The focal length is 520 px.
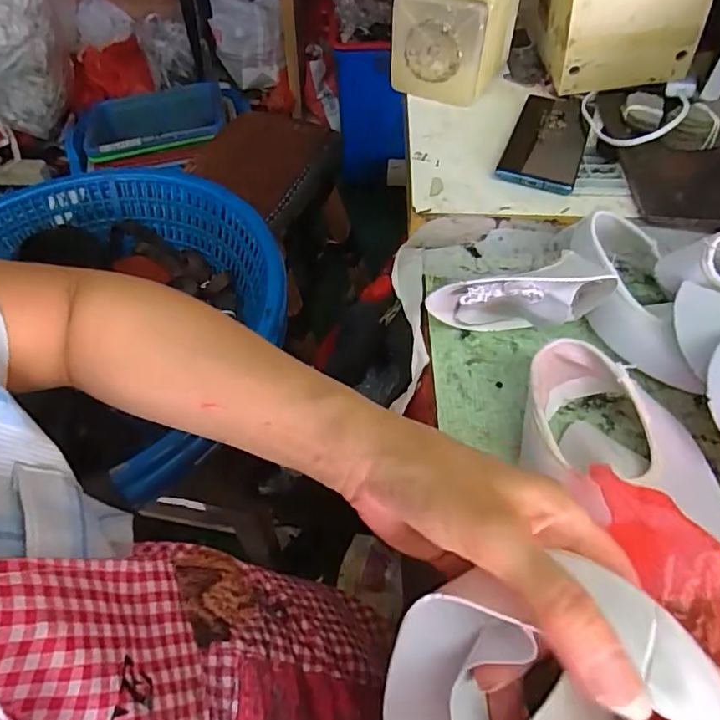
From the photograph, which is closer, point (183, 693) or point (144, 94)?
point (183, 693)

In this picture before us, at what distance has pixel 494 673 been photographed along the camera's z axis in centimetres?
20.9

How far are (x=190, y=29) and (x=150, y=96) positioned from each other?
0.877 feet

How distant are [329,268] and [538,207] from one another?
0.858 m

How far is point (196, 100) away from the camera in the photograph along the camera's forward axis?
151.9 cm

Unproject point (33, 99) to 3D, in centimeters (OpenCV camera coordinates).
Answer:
(-100.3, -80.2, 141.9)

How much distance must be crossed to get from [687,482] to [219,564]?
0.316 metres

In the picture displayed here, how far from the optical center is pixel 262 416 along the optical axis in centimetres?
25.0

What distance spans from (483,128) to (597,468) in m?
0.384

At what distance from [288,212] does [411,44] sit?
1.306 feet

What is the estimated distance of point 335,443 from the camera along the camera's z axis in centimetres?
23.3

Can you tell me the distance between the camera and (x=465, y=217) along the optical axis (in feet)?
1.566

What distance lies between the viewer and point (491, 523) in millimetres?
191

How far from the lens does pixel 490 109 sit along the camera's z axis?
1.886 ft

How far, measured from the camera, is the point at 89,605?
0.725ft

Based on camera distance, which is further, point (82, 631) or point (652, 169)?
point (652, 169)

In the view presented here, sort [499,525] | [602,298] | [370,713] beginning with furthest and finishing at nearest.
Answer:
[602,298], [370,713], [499,525]

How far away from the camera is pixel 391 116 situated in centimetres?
142.8

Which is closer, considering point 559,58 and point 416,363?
point 416,363

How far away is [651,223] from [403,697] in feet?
1.387

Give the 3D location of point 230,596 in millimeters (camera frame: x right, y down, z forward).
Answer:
(-86, 148, 361)

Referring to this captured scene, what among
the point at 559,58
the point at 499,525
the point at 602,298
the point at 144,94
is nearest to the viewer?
the point at 499,525

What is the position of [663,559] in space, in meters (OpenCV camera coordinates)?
(0.135, 0.085, 0.262)
